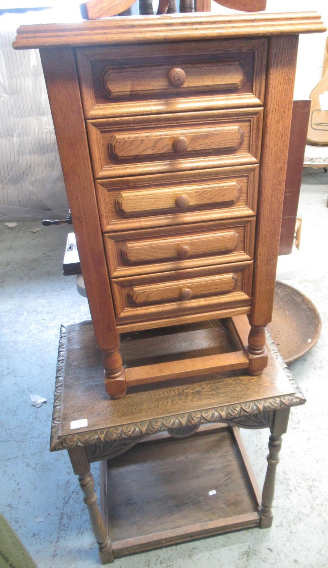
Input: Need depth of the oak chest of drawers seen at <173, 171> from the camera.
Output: About 35.2 inches from the camera.
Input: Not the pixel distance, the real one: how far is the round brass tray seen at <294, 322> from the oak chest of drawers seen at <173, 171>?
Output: My estimate is 41.5 inches.
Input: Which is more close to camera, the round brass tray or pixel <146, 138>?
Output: Pixel <146, 138> is closer.
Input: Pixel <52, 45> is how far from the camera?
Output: Close to 30.5 inches.
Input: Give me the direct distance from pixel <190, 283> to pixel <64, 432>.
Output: roughly 14.2 inches
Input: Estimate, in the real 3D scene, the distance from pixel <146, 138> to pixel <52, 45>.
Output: I get 7.5 inches.
